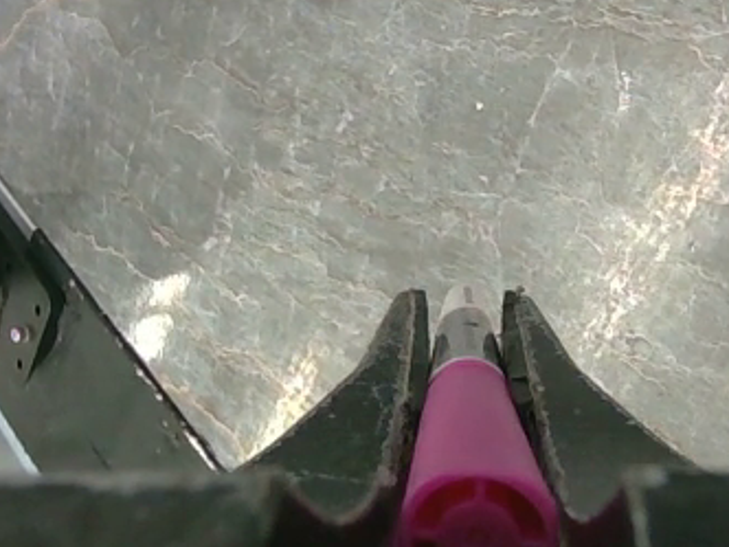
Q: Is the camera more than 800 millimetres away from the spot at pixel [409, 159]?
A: No
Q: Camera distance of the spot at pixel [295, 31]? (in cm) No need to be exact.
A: 37 centimetres
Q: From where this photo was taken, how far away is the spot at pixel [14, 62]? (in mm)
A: 530 millimetres
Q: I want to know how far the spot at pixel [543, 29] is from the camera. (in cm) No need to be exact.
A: 28 centimetres
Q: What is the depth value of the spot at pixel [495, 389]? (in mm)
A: 101 millimetres
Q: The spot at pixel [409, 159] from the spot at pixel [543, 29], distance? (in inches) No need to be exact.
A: 3 inches
